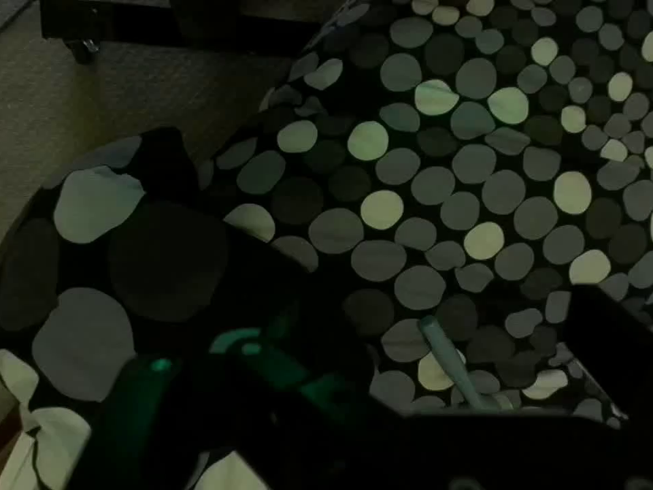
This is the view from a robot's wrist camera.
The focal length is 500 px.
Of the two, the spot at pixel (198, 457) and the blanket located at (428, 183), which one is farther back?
blanket located at (428, 183)
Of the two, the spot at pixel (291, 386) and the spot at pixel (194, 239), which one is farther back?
spot at pixel (194, 239)
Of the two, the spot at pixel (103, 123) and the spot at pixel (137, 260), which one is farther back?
spot at pixel (103, 123)
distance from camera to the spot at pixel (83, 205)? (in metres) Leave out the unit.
0.533
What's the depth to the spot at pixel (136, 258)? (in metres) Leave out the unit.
0.498
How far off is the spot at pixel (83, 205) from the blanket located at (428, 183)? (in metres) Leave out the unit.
0.366
